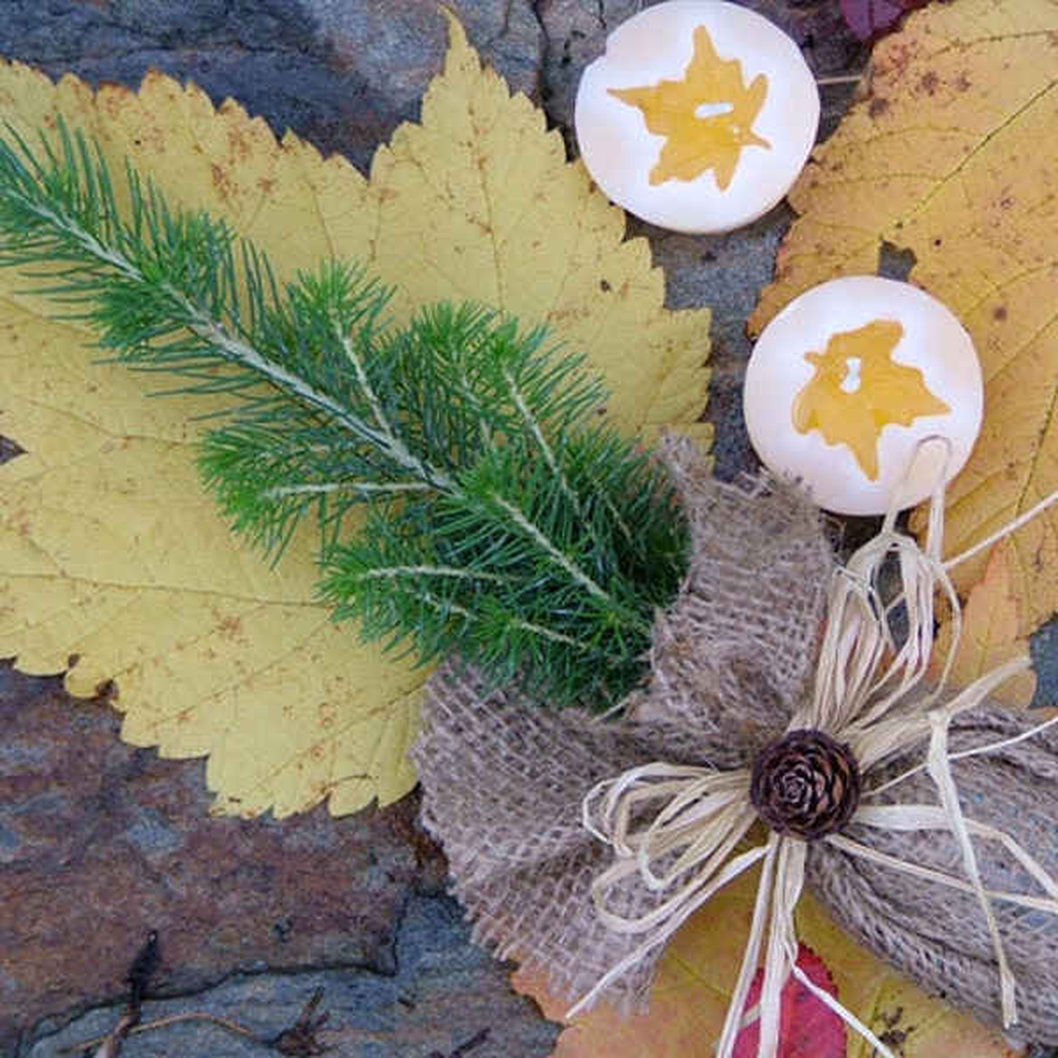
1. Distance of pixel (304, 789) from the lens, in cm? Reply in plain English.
From the lens, pixel (304, 789) is about 48.8 cm away.
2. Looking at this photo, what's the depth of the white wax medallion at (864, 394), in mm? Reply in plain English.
The white wax medallion at (864, 394) lies at roughly 467 mm from the camera.
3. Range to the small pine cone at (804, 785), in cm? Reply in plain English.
The camera sees the small pine cone at (804, 785) at a depth of 44.5 cm.
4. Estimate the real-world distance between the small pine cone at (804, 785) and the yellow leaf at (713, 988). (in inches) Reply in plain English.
The small pine cone at (804, 785) and the yellow leaf at (713, 988) are 2.4 in apart.
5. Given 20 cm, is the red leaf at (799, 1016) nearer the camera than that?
No.
